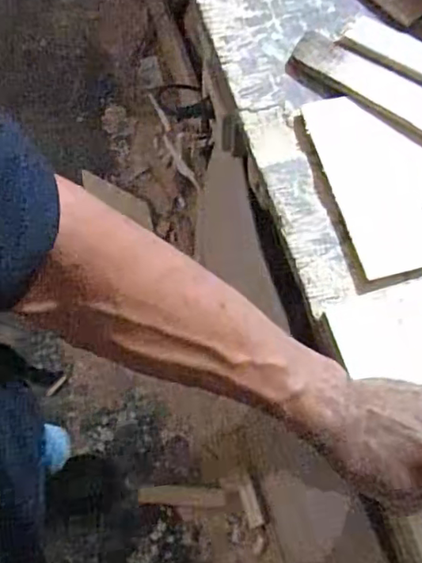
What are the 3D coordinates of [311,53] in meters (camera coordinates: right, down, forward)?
(0.092, -0.208, 0.504)

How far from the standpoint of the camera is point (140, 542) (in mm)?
1177

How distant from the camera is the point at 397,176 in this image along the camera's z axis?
0.47m

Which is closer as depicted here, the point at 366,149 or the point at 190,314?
the point at 190,314

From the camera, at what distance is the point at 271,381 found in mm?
343

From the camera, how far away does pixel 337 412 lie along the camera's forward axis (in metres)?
0.36

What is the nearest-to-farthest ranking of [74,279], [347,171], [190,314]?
1. [74,279]
2. [190,314]
3. [347,171]

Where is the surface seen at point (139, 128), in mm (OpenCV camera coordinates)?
(-181, -397, 1450)

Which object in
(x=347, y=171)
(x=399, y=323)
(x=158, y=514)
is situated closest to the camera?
(x=399, y=323)

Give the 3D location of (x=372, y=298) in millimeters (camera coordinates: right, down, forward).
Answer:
(123, 11, 441)

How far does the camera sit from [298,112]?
1.632ft

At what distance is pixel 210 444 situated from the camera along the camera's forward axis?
1232 mm

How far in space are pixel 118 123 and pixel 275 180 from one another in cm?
110.4

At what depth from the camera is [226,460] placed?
3.994 ft

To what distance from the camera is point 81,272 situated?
0.926 ft

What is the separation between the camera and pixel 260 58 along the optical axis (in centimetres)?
51.7

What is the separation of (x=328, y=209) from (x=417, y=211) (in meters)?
0.07

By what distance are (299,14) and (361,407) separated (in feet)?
1.23

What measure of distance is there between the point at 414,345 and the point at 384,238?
3.51 inches

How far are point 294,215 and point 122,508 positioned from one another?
914 millimetres

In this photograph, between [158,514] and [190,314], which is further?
[158,514]

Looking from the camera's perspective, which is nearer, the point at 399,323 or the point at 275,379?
the point at 275,379

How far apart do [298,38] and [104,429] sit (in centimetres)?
94.9
